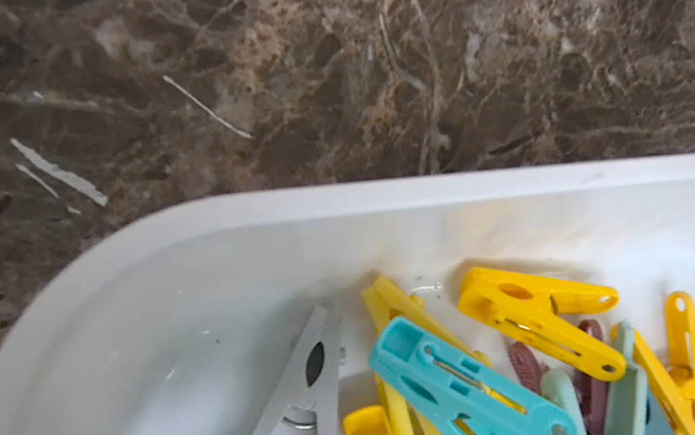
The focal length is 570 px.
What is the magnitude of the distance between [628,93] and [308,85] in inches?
4.63

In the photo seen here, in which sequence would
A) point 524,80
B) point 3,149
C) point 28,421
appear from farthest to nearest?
point 524,80, point 3,149, point 28,421

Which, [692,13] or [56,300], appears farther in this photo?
[692,13]

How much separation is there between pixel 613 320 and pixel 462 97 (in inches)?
3.52

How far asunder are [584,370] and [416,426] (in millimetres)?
57

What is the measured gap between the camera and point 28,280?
16.6 centimetres

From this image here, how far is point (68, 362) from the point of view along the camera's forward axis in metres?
0.109

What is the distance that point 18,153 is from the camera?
0.173 meters

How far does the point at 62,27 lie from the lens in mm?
182

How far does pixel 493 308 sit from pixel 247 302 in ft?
0.234

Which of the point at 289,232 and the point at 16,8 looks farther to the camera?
the point at 16,8

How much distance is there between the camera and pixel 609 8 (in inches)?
8.38

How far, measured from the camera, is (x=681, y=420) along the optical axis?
16.8 centimetres

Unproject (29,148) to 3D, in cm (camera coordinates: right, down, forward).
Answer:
(-8.1, -1.5, 17.4)

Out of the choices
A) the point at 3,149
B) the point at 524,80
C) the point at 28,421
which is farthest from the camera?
the point at 524,80

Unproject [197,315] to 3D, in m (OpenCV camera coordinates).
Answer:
(-0.038, 0.025, 0.158)

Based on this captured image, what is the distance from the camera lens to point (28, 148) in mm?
174

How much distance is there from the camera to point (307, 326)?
15.9 centimetres

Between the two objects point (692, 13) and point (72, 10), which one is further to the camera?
point (692, 13)

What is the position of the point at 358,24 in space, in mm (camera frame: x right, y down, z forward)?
(6, -56, 196)

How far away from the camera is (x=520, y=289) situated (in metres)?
0.170

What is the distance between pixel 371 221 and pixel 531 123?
0.103m

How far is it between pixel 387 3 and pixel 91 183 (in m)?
0.103
